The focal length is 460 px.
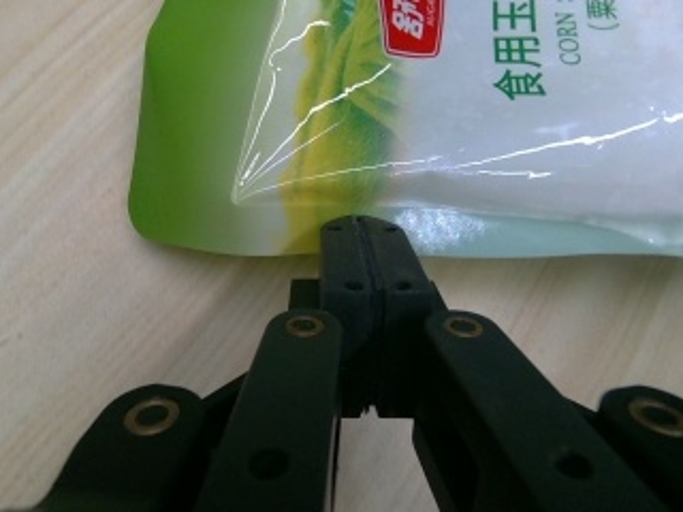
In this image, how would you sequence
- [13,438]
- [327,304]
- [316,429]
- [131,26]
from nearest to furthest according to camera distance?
[316,429]
[327,304]
[13,438]
[131,26]

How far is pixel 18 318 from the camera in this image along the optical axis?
103 mm

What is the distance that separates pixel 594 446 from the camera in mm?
51

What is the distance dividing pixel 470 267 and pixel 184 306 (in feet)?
0.26

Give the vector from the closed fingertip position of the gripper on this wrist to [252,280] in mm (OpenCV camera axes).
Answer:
(-29, 0, 5)

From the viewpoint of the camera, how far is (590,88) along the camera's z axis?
100mm

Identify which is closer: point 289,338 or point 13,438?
point 289,338

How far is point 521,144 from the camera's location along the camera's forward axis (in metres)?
0.10

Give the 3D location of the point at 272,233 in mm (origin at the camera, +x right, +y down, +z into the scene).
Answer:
(-15, -5, 99)

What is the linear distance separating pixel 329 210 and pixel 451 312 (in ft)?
0.12

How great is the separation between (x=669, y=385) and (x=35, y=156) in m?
0.18

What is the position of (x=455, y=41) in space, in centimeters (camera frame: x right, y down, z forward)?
(2.5, -4.7, 10.2)

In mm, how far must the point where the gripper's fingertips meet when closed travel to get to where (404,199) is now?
23

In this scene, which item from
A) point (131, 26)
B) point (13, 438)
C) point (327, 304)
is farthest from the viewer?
point (131, 26)

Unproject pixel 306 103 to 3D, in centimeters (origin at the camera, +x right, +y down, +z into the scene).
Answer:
(-0.8, -3.3, 9.9)

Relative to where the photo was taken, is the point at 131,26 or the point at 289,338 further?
the point at 131,26

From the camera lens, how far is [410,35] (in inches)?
4.14

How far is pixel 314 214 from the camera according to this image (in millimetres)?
100

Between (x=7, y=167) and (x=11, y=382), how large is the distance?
0.172 feet

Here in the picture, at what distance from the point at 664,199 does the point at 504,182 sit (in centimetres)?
3.9

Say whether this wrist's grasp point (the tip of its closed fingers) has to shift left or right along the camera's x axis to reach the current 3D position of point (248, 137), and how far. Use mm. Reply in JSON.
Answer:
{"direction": "left", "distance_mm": 26}

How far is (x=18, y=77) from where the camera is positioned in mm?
117

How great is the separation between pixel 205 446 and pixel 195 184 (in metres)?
0.06

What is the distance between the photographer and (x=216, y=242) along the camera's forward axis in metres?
0.10

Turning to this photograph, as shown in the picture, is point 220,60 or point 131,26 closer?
point 220,60

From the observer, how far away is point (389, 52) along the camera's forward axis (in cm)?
10.3

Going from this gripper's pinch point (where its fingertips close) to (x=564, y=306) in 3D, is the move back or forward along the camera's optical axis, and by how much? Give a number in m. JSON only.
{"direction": "forward", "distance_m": 0.023}
